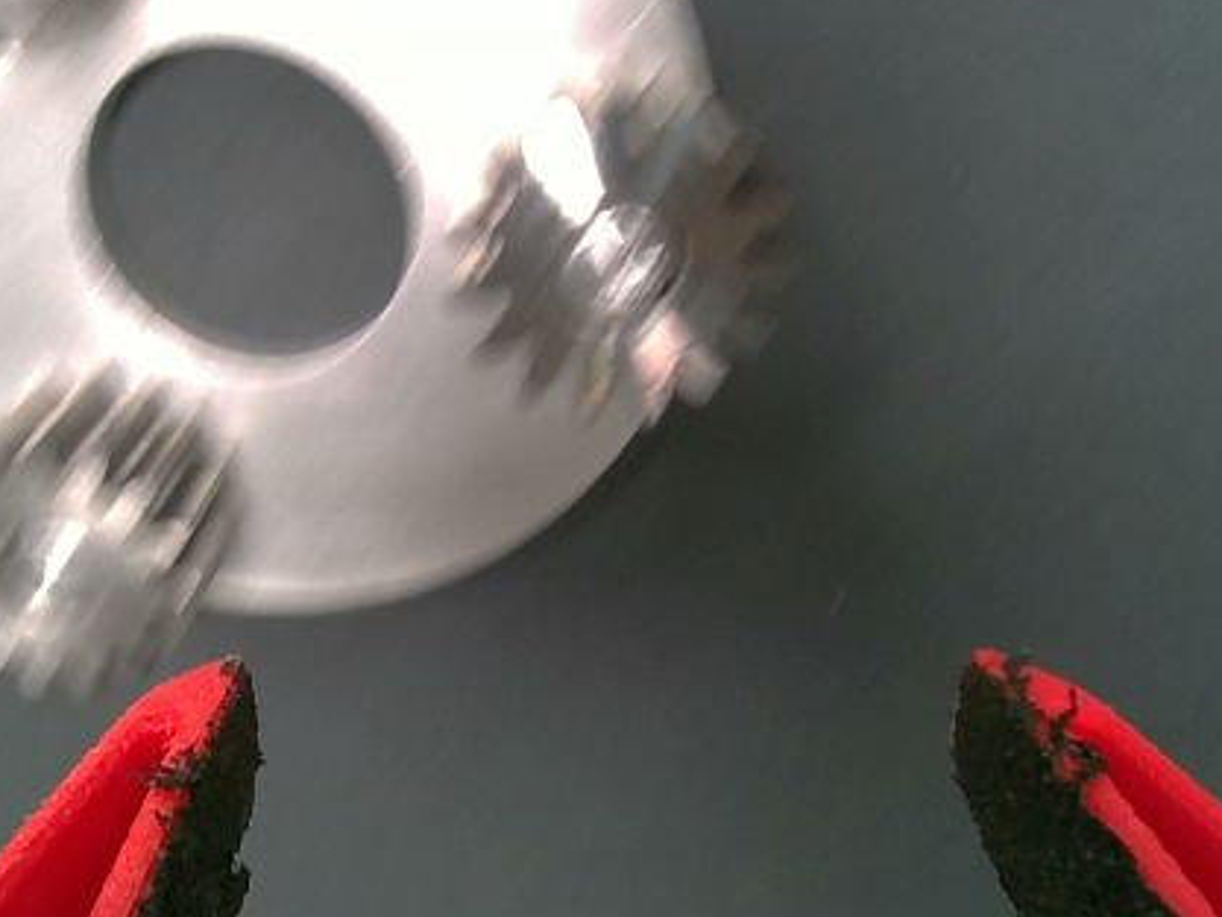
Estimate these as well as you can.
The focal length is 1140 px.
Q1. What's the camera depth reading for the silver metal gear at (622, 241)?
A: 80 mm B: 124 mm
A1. B

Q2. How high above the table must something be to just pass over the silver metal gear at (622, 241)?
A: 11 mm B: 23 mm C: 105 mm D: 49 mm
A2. D

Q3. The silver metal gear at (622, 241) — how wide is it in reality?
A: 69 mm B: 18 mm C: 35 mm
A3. C

